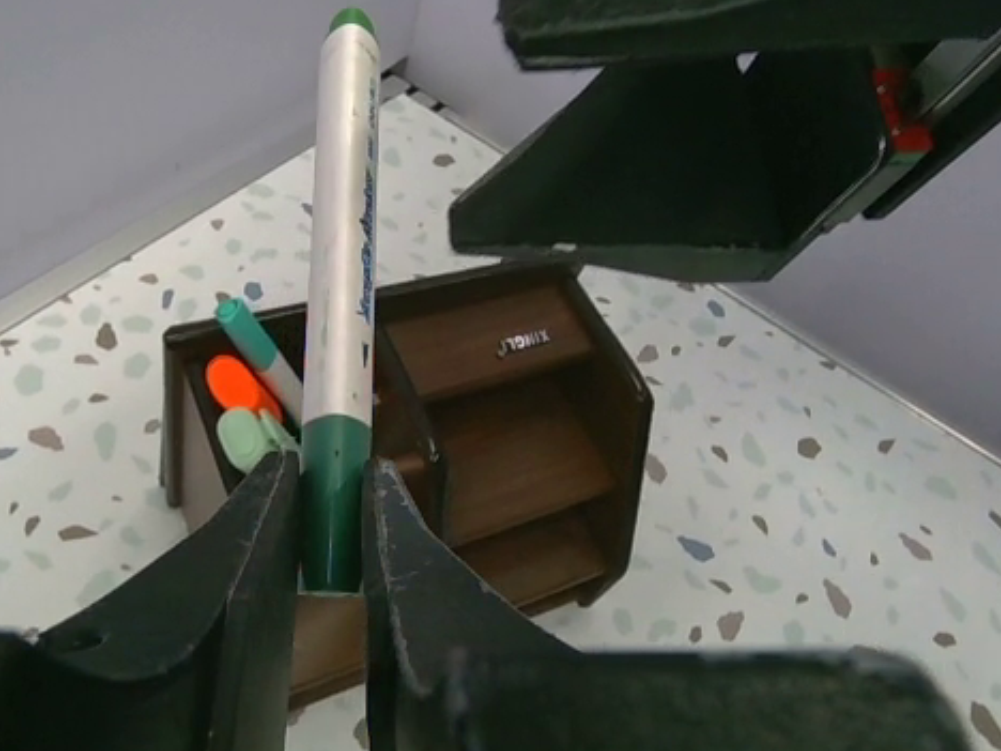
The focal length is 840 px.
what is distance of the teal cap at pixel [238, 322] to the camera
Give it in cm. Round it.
31 cm
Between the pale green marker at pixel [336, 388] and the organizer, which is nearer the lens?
the pale green marker
